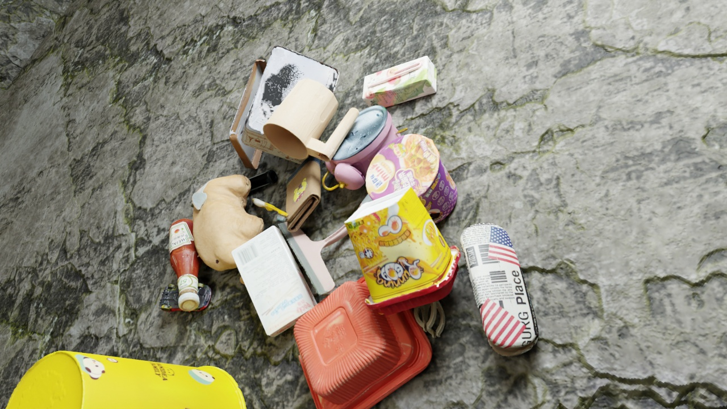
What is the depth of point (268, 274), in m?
0.807
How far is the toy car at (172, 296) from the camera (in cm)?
95.4
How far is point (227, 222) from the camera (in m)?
0.885
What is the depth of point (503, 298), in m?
0.584
